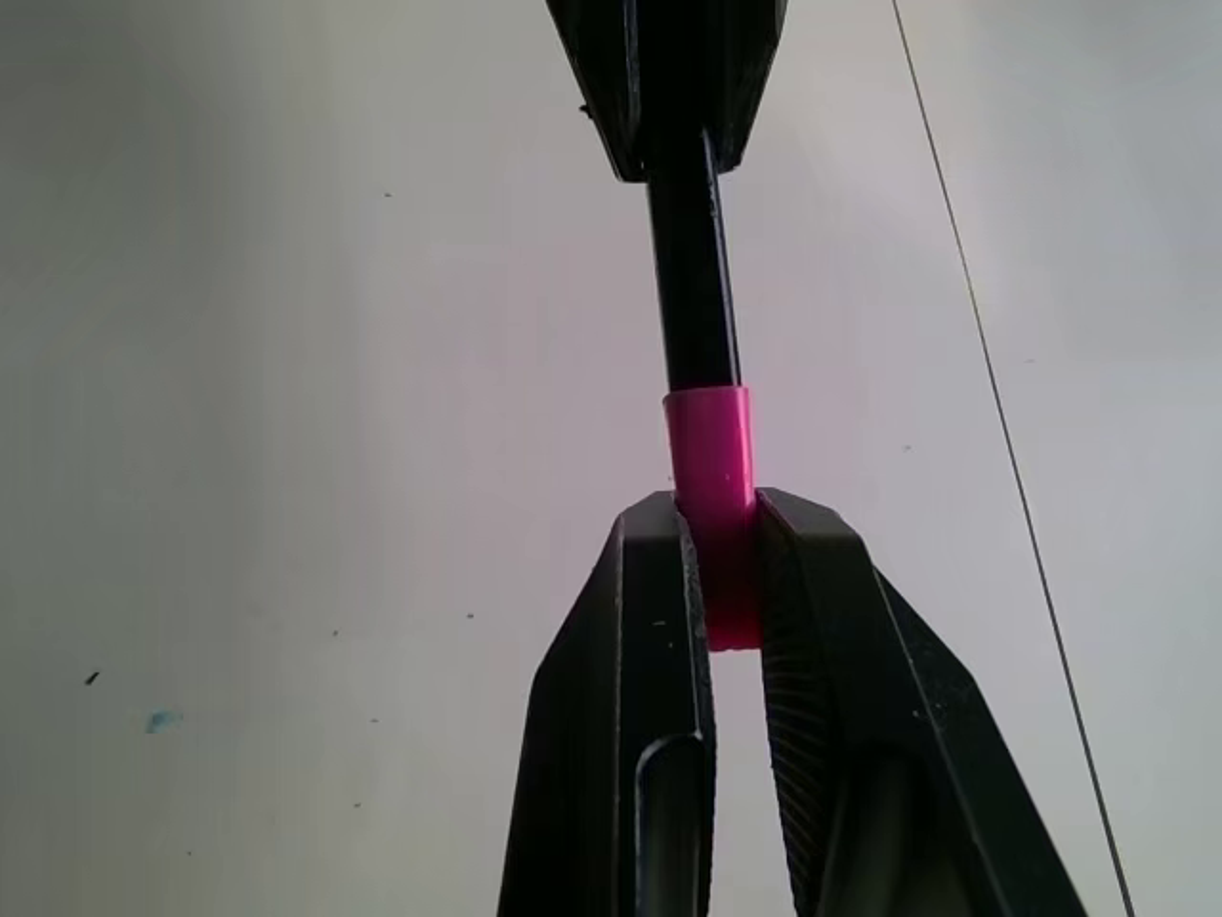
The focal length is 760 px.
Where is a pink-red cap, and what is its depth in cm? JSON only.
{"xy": [711, 457], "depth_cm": 9.3}
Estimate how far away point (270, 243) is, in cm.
16.0
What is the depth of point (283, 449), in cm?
14.9
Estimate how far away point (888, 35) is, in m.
0.251
